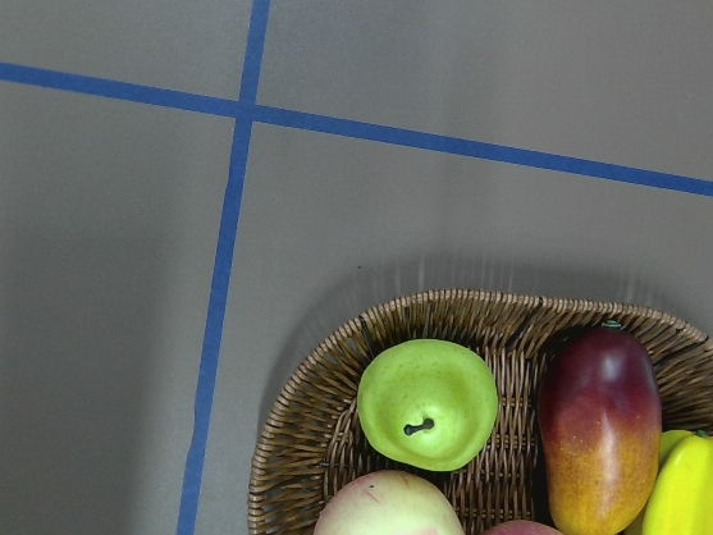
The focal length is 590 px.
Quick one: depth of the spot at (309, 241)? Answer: Roughly 14.0 in.
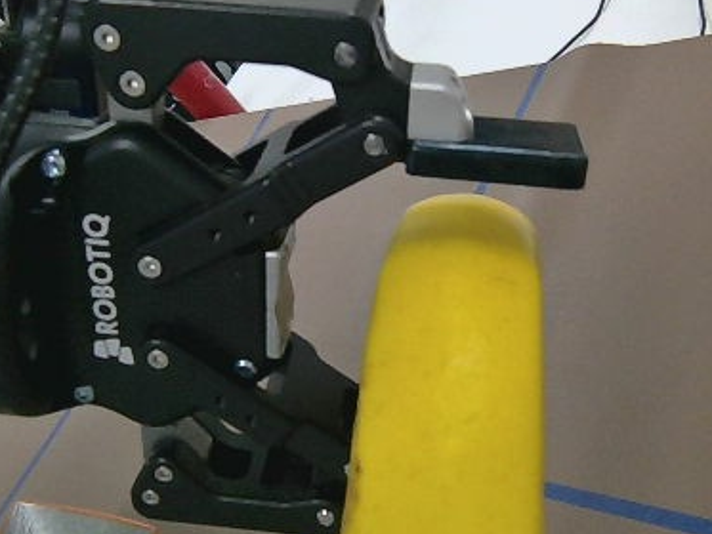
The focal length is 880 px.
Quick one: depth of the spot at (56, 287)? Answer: Roughly 8.2 in.
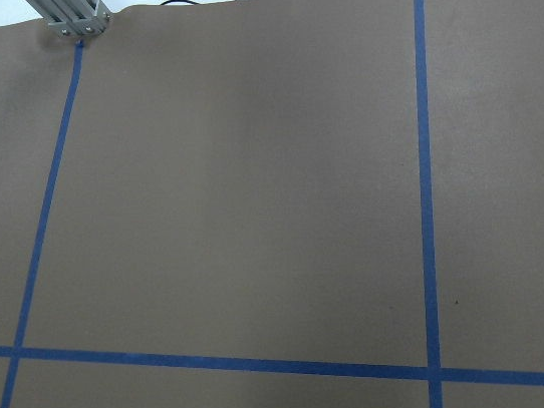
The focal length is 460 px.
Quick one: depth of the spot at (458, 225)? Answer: Roughly 15.8 in.
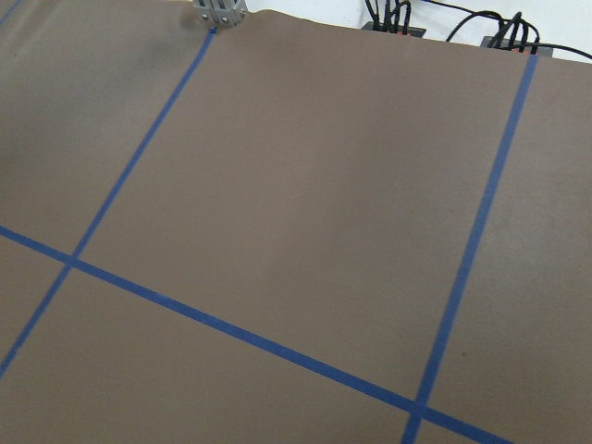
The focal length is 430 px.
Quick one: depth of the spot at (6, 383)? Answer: Roughly 16.1 in.
